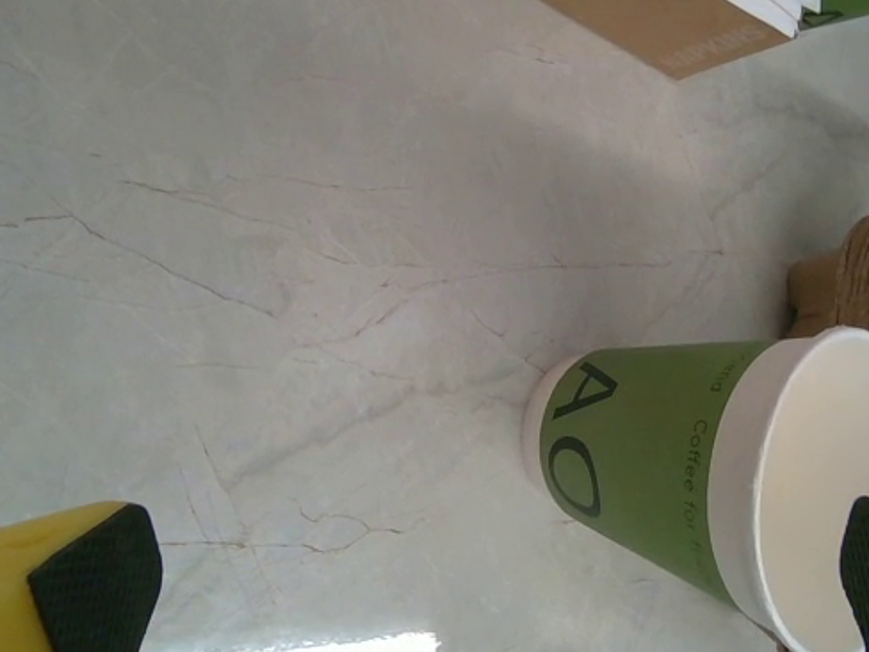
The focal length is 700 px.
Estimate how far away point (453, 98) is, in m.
0.25
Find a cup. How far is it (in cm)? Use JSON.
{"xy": [720, 458], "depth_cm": 17.3}
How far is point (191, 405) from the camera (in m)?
0.20
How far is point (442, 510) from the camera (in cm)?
24.0
